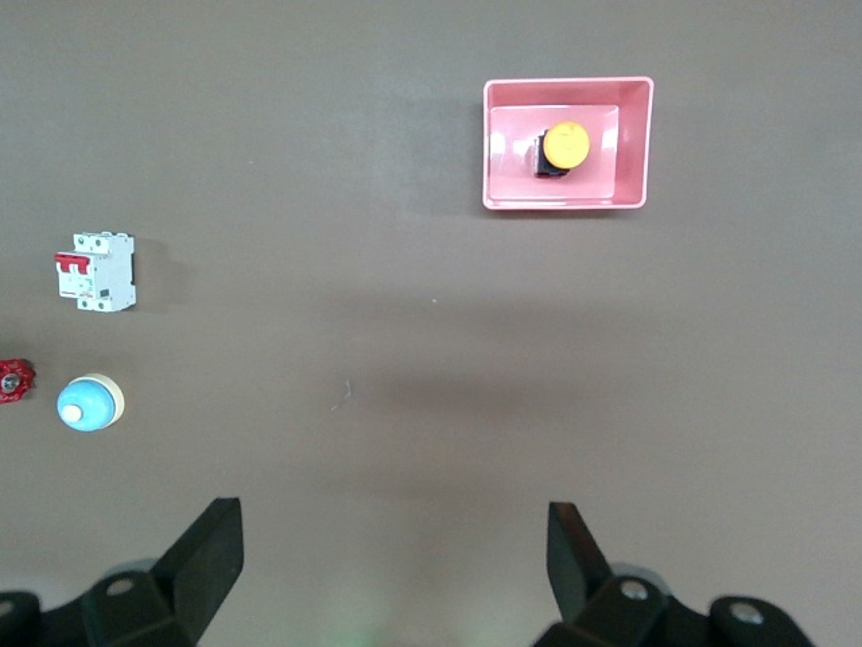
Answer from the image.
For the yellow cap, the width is 3.9 cm.
